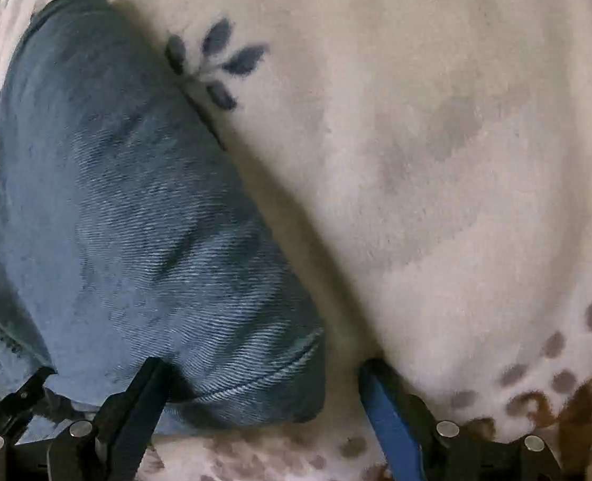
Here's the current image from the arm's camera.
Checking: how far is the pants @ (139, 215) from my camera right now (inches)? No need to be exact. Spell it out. three inches
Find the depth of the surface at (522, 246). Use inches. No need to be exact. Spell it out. three inches
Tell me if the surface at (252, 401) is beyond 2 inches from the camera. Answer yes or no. yes
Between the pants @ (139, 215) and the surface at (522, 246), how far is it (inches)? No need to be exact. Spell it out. four inches
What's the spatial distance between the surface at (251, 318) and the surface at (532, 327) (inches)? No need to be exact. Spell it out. three inches
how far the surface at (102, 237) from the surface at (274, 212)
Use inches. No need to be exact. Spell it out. two inches
